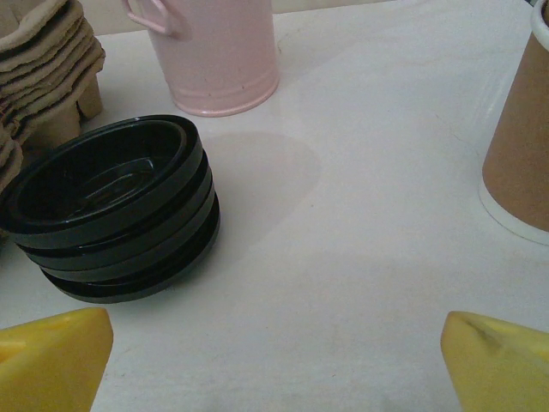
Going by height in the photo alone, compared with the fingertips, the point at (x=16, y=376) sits lower.
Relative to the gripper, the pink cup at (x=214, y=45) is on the left.
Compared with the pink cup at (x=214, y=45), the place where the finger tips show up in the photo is lower.
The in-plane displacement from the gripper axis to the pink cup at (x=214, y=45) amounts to 1.6 inches left and 2.7 inches up.
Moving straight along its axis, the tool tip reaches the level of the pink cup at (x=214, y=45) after 6.5 inches.
